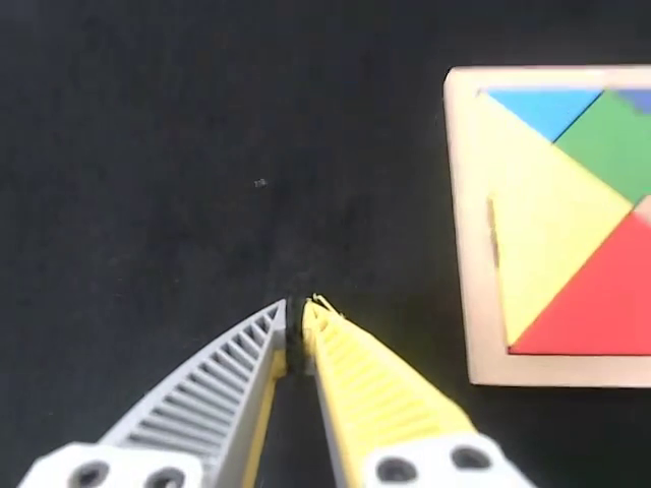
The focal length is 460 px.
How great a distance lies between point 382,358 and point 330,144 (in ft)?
0.34

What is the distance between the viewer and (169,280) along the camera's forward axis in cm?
16.9

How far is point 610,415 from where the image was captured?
0.15m

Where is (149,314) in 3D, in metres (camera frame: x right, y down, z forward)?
(-0.059, 0.027, 0.165)

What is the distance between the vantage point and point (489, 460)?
0.238 ft

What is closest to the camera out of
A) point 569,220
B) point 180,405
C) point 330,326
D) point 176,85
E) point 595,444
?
point 180,405

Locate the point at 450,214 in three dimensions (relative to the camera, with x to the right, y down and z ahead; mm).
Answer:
(51, -9, 175)

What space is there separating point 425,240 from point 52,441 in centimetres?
14.5

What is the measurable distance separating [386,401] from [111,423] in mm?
107

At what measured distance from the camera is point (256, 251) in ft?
0.56

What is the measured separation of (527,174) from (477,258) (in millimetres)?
40

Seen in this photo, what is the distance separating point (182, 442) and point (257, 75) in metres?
0.15

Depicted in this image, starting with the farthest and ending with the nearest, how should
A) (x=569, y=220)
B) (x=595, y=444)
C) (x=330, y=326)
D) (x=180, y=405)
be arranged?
(x=569, y=220), (x=595, y=444), (x=330, y=326), (x=180, y=405)

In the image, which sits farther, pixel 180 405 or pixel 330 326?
pixel 330 326

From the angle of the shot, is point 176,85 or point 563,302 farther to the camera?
point 176,85

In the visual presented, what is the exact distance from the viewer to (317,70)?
19.6 cm

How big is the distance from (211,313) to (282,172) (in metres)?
0.06

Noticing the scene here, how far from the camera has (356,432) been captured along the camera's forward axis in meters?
0.08

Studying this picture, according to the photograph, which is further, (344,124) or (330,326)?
(344,124)

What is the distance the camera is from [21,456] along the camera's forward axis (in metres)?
0.15

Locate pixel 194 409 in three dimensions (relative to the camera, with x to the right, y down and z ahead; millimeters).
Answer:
(-23, 33, 89)

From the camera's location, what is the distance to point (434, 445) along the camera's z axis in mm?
74

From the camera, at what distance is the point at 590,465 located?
0.15m
